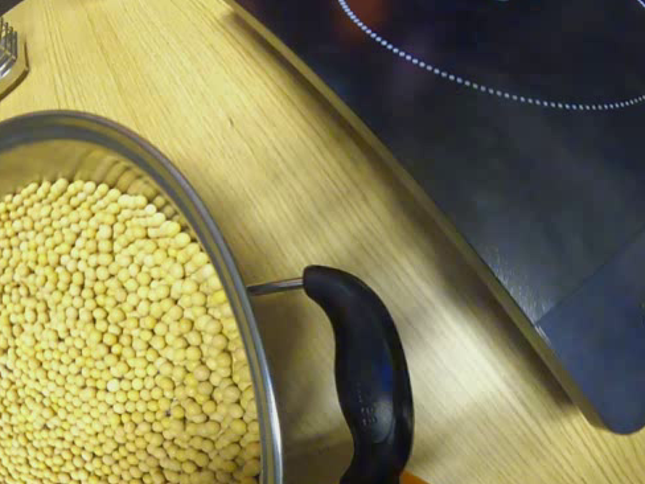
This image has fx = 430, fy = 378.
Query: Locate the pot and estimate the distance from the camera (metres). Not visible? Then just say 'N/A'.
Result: (81, 368), 0.183 m
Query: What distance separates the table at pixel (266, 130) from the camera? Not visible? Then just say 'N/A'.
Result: 0.214 m
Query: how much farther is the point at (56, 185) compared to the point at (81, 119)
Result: 0.037 m
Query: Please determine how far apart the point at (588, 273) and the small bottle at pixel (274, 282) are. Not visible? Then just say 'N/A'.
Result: N/A
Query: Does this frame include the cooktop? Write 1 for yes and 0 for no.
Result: 1
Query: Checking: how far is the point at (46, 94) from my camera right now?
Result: 0.261 m
